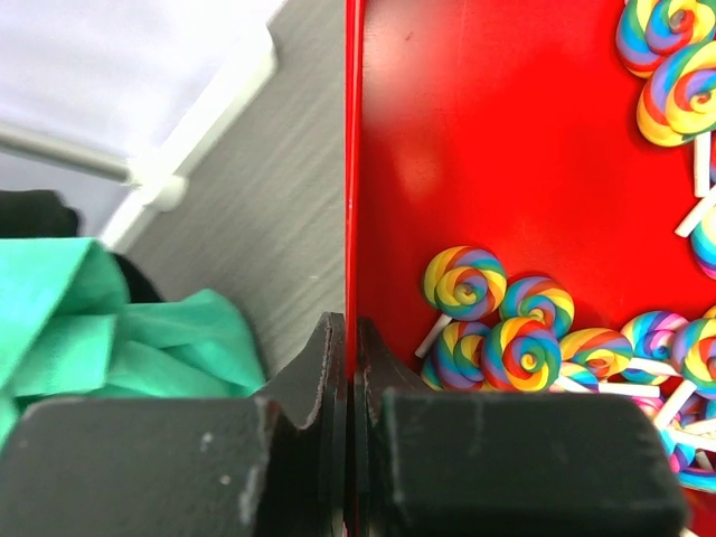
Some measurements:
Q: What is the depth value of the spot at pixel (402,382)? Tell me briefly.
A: 8.9cm.
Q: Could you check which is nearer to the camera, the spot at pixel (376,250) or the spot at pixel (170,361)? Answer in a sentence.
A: The spot at pixel (376,250) is closest.
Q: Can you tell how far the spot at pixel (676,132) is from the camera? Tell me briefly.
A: Roughly 13.1cm.
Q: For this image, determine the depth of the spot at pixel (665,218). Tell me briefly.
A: Somewhere near 14.2cm.
